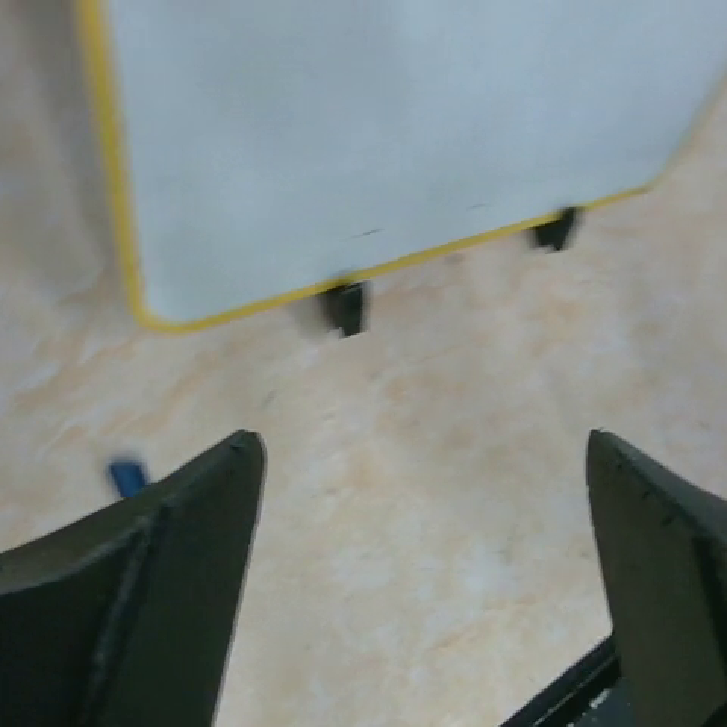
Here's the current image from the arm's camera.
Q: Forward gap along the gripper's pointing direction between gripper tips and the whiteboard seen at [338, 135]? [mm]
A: About 142 mm along the axis.
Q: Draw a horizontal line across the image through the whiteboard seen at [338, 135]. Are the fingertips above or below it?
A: The fingertips appear below the whiteboard seen at [338, 135] in the image.
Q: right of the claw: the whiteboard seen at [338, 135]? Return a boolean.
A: False
